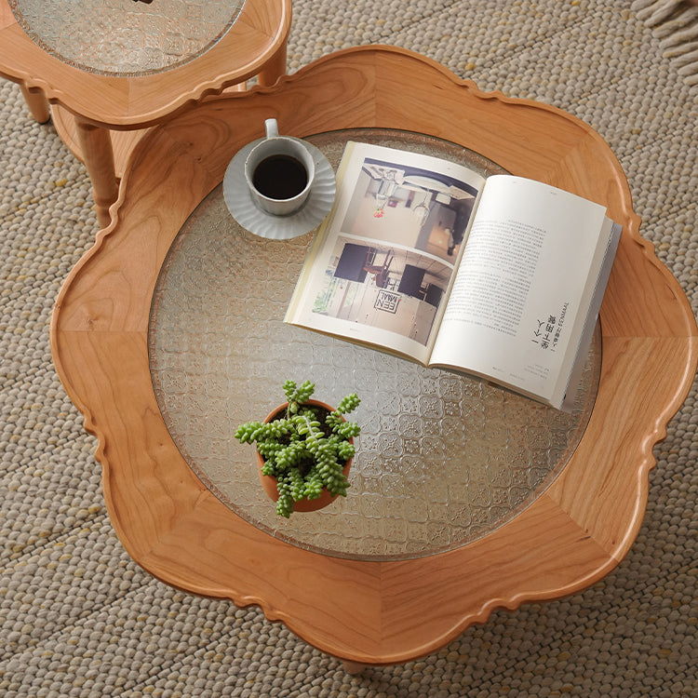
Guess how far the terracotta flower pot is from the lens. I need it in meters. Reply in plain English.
1.26 meters from the camera.
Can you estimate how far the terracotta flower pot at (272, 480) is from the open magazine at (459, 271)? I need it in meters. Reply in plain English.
The distance is about 0.34 meters.
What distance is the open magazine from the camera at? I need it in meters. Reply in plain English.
Roughly 1.36 meters.
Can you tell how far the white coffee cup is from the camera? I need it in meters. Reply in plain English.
About 1.37 meters.
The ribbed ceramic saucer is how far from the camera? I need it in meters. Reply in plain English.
Somewhere near 1.37 meters.
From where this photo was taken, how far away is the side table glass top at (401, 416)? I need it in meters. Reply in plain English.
1.37 meters.
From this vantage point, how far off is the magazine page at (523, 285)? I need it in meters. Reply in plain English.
1.34 meters.
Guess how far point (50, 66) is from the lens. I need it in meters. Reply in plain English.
Around 1.43 meters.
